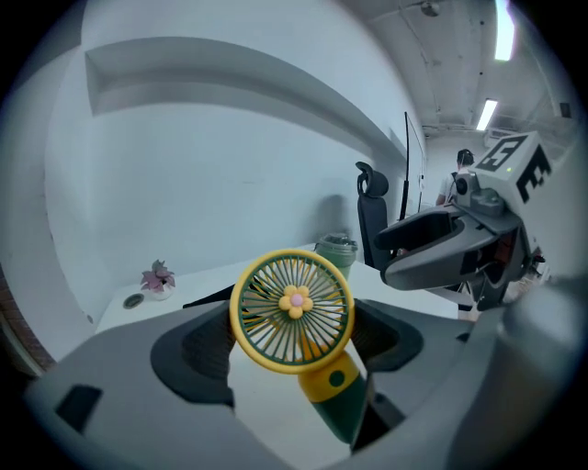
yellow handheld fan visible?

yep

Is the surface at [206, 124] at a shallower depth than the surface at [314, 256]?

nope

